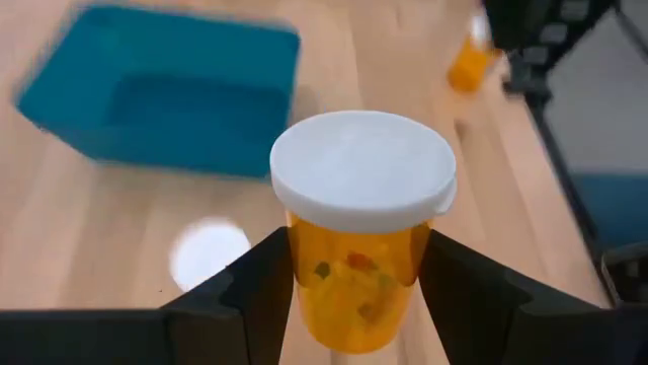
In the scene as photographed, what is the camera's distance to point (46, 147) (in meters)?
0.276

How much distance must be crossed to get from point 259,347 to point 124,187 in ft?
0.828

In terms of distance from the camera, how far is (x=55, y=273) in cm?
23.2

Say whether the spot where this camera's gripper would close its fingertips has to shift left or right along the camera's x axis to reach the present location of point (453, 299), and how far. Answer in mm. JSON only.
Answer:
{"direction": "right", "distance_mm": 21}

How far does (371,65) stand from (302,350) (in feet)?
0.953

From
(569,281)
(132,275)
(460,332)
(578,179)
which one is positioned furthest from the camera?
(578,179)

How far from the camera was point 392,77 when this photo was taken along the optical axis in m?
0.358

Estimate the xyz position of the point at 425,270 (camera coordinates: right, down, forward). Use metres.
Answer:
(0.029, 0.024, 0.094)

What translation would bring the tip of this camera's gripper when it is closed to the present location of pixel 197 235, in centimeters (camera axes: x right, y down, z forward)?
(-8.5, 1.0, 8.0)

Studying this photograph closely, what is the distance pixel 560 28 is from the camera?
0.521m

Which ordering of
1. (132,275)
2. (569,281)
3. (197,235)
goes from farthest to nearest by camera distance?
1. (569,281)
2. (132,275)
3. (197,235)

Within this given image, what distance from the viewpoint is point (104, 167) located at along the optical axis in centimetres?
27.4

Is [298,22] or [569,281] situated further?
[298,22]

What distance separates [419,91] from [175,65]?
9.81 inches

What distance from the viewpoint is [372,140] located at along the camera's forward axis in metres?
0.083

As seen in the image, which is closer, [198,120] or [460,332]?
[460,332]

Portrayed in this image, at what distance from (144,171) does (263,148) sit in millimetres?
124

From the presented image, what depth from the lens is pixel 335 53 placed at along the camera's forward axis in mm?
366

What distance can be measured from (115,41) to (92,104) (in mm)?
62

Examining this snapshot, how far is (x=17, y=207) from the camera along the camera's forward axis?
0.251m

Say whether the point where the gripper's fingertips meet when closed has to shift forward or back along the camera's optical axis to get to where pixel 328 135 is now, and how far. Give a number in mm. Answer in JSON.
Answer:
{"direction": "back", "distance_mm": 24}

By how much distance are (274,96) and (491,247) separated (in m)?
0.244

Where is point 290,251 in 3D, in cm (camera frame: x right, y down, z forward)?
(-1.0, 1.9, 9.2)

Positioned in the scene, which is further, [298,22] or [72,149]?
[298,22]

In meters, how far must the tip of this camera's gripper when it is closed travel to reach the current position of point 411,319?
0.165

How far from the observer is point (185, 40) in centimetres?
28.9

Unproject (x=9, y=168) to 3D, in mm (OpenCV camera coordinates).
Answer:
(-259, -13, 265)
